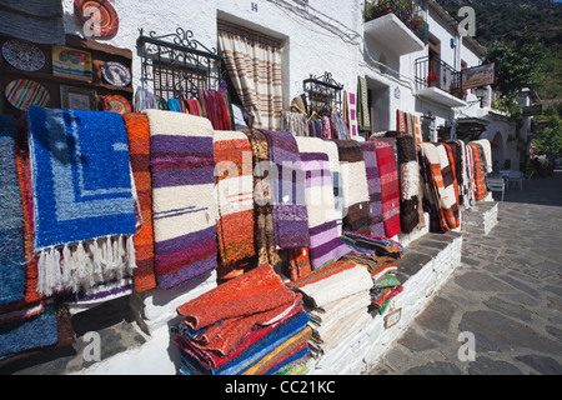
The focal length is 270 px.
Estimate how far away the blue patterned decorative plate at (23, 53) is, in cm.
227.4
